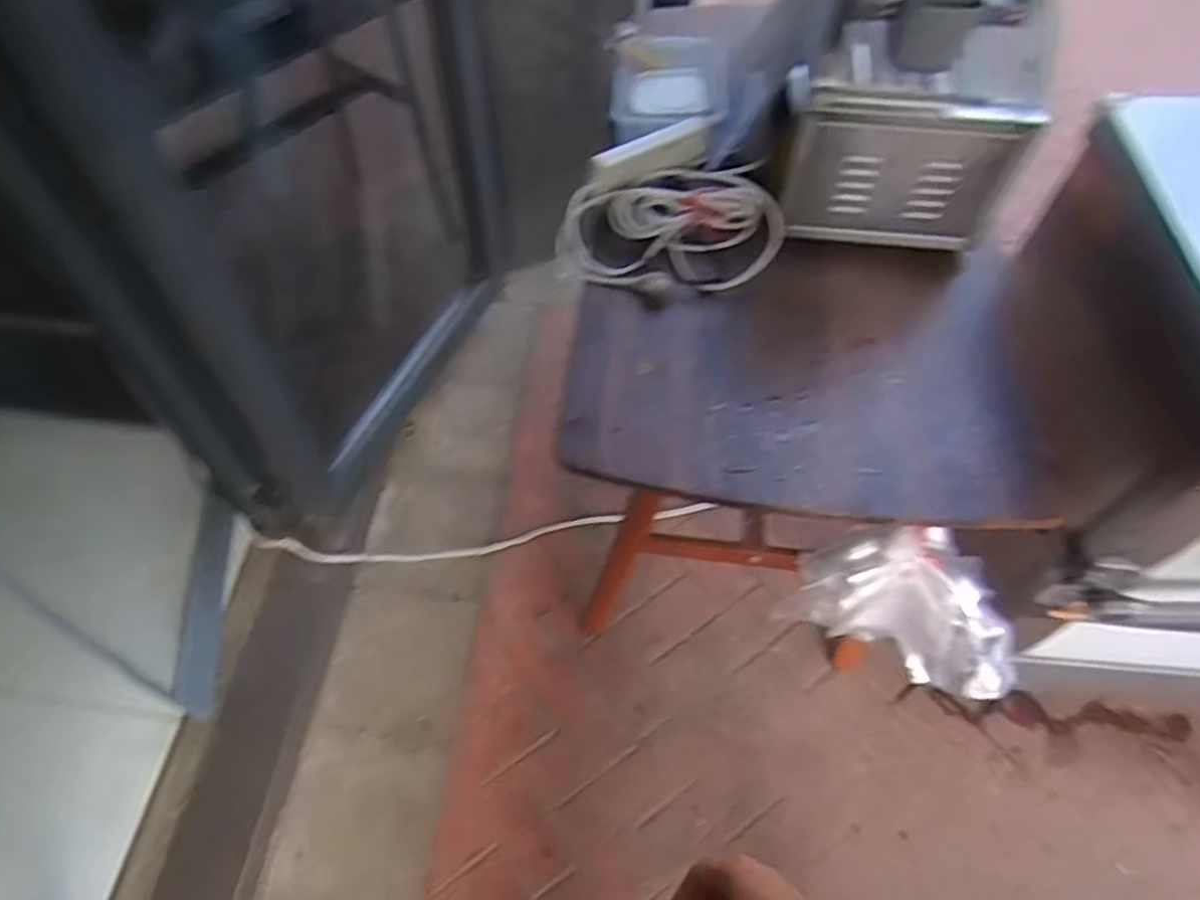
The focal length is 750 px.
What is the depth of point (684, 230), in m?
1.065
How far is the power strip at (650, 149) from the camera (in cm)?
112.5
